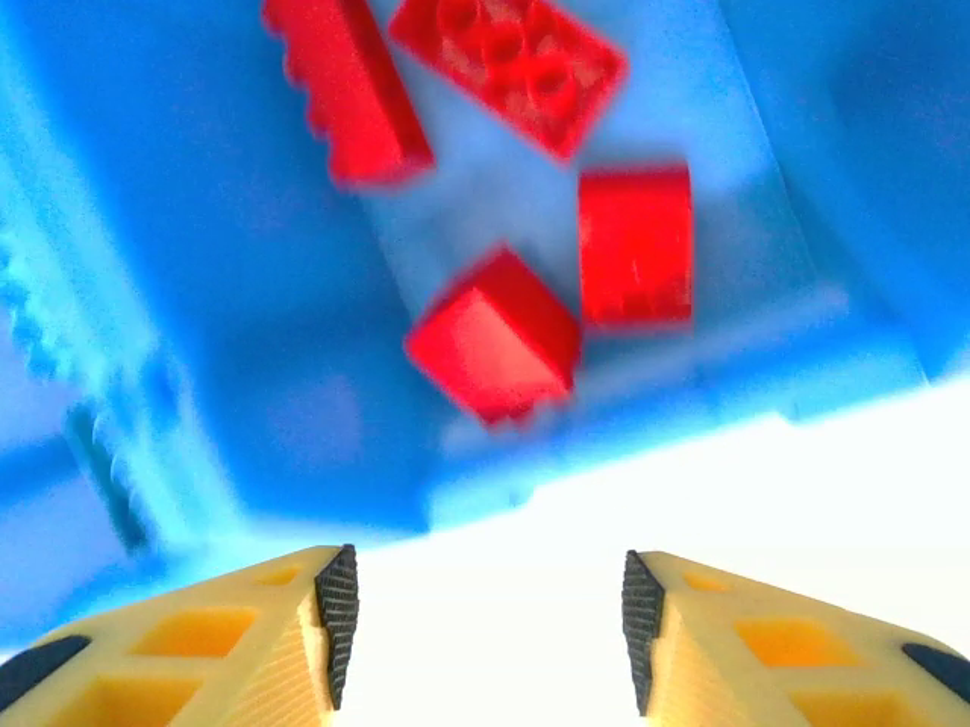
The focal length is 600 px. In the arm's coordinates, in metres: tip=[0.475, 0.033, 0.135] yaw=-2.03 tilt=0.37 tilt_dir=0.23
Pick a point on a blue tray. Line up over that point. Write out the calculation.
Blue tray: pixel (228, 302)
Where the gripper would land: (547, 449)
Error right in the image ≈ -0.065 m
Error up in the image ≈ 0.041 m
Image right, in the arm's axes = (cos(yaw), sin(yaw)) = (cos(-2.03), sin(-2.03)) = (-0.443, -0.896)
Image up, in the arm's axes = (-sin(yaw), cos(yaw)) = (0.896, -0.443)
Move = error right × image right + error up × image up = -0.065 × (-0.443, -0.896) + 0.041 × (0.896, -0.443) = (0.066, 0.040) m
New position = tip + move = (0.475, 0.033) + (0.066, 0.040) = (0.541, 0.073) m
Length of the move = √(0.066² + 0.040²) = 0.077 m
Lined up before moving (within 0.02 m)? 0.077 ≥ 0.02, so no
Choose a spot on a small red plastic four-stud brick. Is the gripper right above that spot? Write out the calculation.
Small red plastic four-stud brick: pixel (496, 341)
Where the gripper would land: (547, 449)
Error right in the image ≈ -0.017 m
Error up in the image ≈ 0.026 m
Image right, in the arm's axes = (cos(yaw), sin(yaw)) = (cos(-2.03), sin(-2.03)) = (-0.443, -0.896)
Image up, in the arm's axes = (-sin(yaw), cos(yaw)) = (0.896, -0.443)
Move = error right × image right + error up × image up = -0.017 × (-0.443, -0.896) + 0.026 × (0.896, -0.443) = (0.031, 0.004) m
New position = tip + move = (0.475, 0.033) + (0.031, 0.004) = (0.506, 0.037) m
Length of the move = √(0.031² + 0.004²) = 0.031 m
Lined up (within 0.02 m)? 0.031 ≥ 0.02, so no
